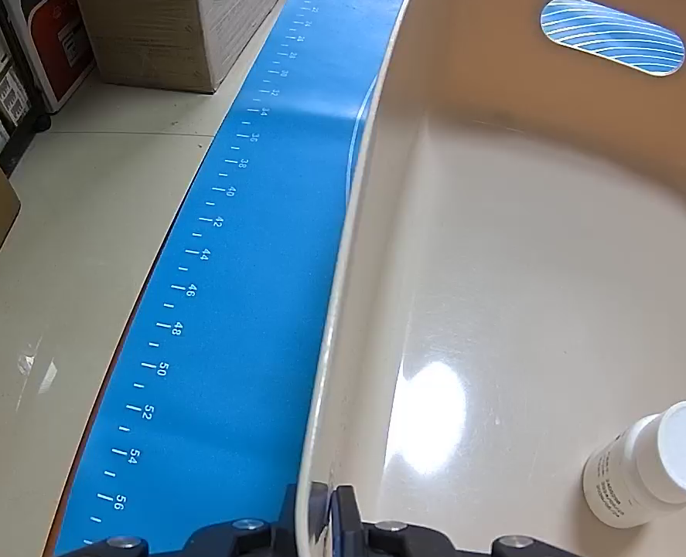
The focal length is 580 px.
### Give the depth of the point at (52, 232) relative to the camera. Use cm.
Roughly 81.8 centimetres

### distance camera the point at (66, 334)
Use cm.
Roughly 72.4 centimetres

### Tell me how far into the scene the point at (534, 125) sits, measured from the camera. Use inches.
Roughly 12.1 inches

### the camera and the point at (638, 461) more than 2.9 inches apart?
Yep

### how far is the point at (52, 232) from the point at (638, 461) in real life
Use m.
Roughly 0.863 metres

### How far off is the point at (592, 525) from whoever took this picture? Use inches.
Roughly 7.7 inches

